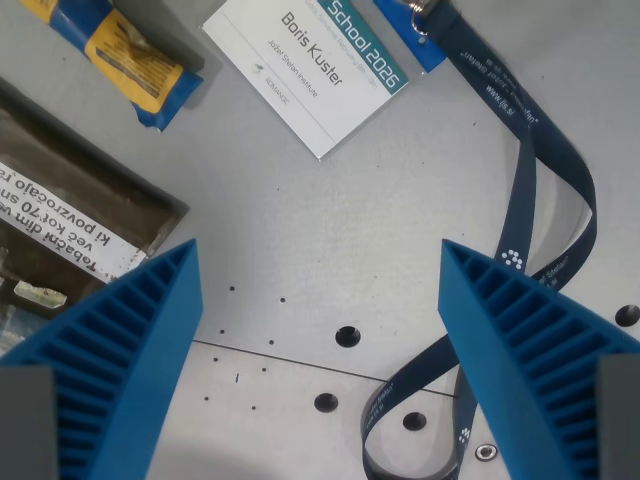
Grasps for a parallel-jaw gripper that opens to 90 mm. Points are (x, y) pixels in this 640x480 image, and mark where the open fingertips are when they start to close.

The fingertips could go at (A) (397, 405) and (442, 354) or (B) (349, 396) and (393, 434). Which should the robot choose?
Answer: B

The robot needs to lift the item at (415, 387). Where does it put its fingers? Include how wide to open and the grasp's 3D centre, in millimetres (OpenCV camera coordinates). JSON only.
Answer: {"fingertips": [[374, 370], [417, 412]], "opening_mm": 50, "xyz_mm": [53, 106, 440]}

